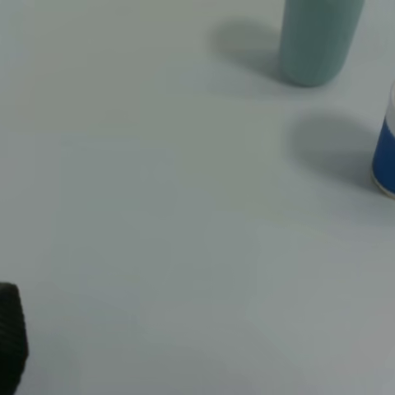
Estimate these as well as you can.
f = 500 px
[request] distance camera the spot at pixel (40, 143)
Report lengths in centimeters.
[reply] 41.4 cm
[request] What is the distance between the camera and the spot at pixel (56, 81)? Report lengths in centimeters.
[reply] 46.4 cm
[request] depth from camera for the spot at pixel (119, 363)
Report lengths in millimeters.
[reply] 300 mm
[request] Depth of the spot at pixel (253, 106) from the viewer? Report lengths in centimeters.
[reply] 44.5 cm
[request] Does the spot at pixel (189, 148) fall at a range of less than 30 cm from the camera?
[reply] no
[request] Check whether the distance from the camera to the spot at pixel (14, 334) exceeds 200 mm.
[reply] no
